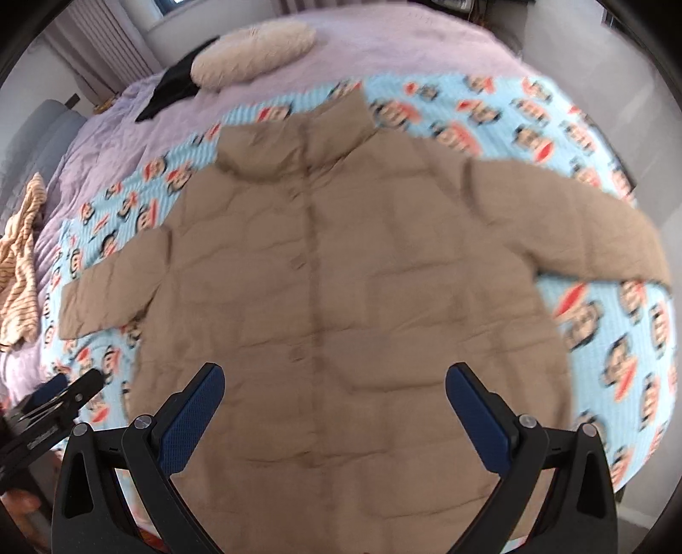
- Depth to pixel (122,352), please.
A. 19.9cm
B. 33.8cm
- B.
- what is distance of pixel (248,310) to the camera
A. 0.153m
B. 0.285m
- B.
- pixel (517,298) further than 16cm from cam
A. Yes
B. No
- A.
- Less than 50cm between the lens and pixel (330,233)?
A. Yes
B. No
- A.
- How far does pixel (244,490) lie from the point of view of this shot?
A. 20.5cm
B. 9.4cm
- A.
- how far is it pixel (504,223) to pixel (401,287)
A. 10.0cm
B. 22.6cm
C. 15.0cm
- C.
